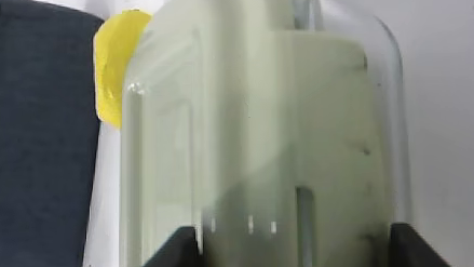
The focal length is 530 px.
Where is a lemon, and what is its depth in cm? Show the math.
Location: (110, 61)
Endpoints: (98, 115), (127, 10)
Size in the image = sqrt((127 - 98)^2 + (115 - 10)^2) = 109 px
True size ≈ 6.0 cm
Depth = focal length * true size / size in the image = 530 * 6.0 / 109 = 29.2 cm
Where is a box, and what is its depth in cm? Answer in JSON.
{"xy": [273, 105], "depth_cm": 9.7}
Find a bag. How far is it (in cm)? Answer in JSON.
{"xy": [14, 125], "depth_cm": 36.8}
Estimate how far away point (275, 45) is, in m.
0.098
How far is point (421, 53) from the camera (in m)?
0.147
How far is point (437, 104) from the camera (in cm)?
14.1
